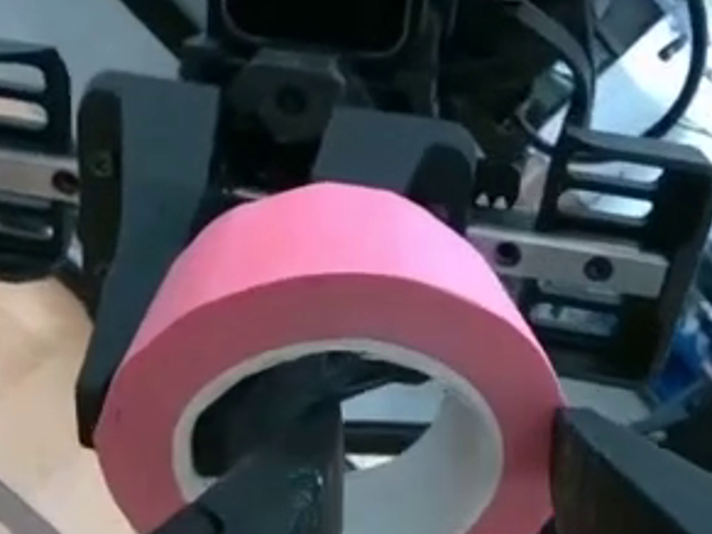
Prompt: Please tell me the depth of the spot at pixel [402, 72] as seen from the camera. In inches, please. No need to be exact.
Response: The camera is 8 inches from the spot at pixel [402, 72].

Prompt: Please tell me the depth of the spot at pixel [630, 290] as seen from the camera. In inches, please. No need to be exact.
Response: The camera is 7 inches from the spot at pixel [630, 290].

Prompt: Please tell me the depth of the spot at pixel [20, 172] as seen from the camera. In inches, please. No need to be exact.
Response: The camera is 7 inches from the spot at pixel [20, 172].

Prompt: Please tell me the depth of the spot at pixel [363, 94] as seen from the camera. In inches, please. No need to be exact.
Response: The camera is 7 inches from the spot at pixel [363, 94].

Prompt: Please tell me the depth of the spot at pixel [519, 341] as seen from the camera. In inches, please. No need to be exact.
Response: The camera is 4 inches from the spot at pixel [519, 341].

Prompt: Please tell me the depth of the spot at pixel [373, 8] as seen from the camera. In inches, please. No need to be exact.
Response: The camera is 7 inches from the spot at pixel [373, 8].

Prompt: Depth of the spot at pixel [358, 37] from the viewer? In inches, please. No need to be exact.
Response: 7 inches or so.

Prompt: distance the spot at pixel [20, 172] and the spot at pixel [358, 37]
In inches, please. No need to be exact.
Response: Best guess: 3 inches.

